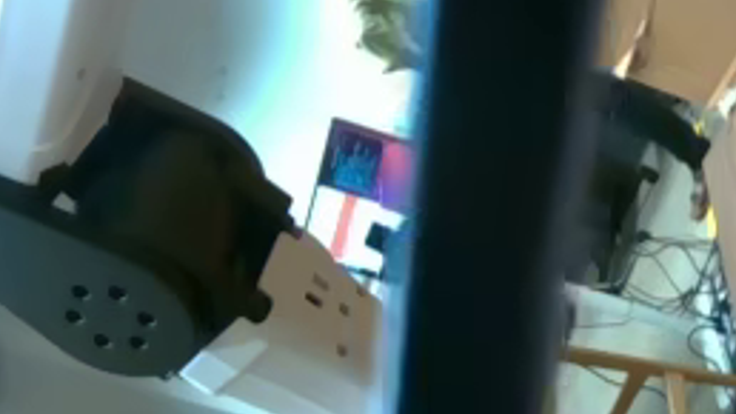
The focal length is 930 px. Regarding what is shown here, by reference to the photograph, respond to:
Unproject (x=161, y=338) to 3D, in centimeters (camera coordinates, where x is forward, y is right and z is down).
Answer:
(32.8, -7.1, 4.6)

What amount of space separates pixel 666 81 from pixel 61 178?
0.626 m

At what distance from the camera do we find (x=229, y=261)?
0.358m

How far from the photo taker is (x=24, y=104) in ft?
0.981

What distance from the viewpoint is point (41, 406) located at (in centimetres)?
499.0

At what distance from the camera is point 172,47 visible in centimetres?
407.5

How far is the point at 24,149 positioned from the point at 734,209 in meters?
0.593

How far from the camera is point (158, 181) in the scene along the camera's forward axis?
0.348 metres

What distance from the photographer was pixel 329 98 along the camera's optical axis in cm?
403.5

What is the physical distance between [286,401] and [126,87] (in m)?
0.133

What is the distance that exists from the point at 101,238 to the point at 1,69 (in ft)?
0.198

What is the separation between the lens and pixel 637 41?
0.813m

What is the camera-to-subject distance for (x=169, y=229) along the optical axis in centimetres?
33.6

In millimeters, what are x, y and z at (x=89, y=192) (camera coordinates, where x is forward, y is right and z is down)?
(339, -96, -4)

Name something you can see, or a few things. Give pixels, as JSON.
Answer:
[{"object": "dark bar", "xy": [503, 167]}]
